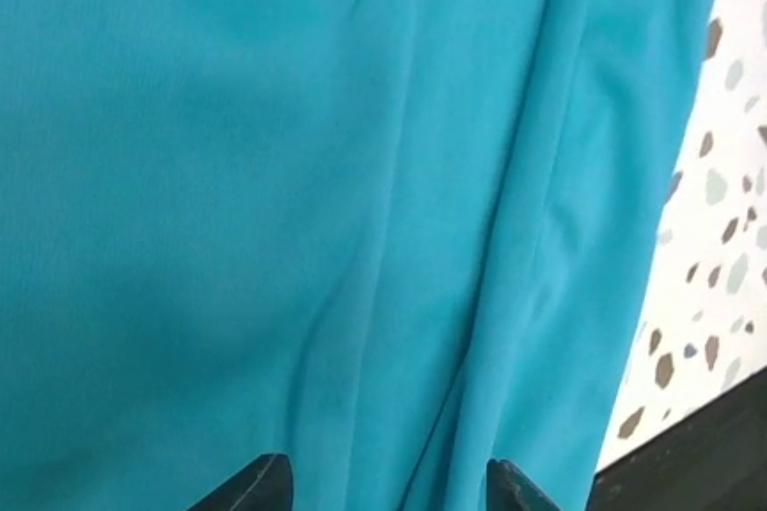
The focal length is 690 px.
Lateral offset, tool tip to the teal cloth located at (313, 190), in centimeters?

2.1 centimeters left

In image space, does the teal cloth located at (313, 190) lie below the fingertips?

no

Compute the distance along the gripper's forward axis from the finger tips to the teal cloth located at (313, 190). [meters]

0.074 meters

